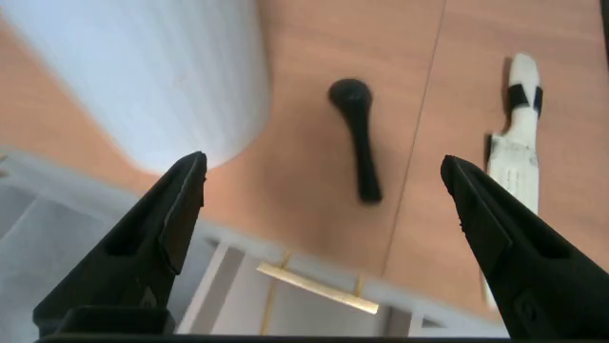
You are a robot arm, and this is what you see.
> Need to know how much deeper the point at (85, 133) is than the point at (130, 70). Roughly is fine. Spell it out.
One hundred forty-four millimetres.
> Please estimate how far the point at (444, 19) lies from the point at (130, 70). Roughly is fine. Spell it out.
Four hundred twenty-nine millimetres.
> Of the point at (236, 191) and the point at (468, 72), which sits deeper in the scene?
The point at (468, 72).
> Estimate how far from the lens the point at (150, 180) is. Roughly is fine. Spell it out.
Two hundred ninety-nine millimetres.
> Compute the depth of the point at (368, 253) in camera coordinates. Roughly is fine. Spell it out.
Two hundred sixty-three millimetres.
